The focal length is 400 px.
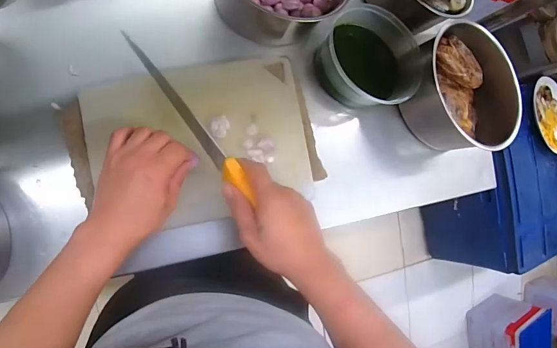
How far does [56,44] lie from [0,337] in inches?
15.91

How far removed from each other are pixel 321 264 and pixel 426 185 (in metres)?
0.315

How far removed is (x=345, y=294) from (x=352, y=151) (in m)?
0.261

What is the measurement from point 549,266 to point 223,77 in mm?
2206

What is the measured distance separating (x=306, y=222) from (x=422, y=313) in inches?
56.12

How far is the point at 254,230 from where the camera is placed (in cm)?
43.6

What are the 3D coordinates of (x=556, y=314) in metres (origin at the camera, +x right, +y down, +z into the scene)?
(1.493, 0.599, 1.602)

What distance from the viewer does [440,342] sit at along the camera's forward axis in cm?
169.6

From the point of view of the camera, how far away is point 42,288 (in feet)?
1.071

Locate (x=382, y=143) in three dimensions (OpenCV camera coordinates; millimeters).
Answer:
(164, -52, 613)

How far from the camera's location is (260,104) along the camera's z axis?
0.544m

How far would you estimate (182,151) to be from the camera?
44.3 cm

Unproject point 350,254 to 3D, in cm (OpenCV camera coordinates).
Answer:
(30.3, 32.3, 161.8)

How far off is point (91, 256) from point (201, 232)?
0.183 meters

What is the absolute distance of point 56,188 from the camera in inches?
18.58

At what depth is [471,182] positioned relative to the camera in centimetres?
66.8

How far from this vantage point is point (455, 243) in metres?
1.382

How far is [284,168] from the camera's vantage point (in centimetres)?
55.0
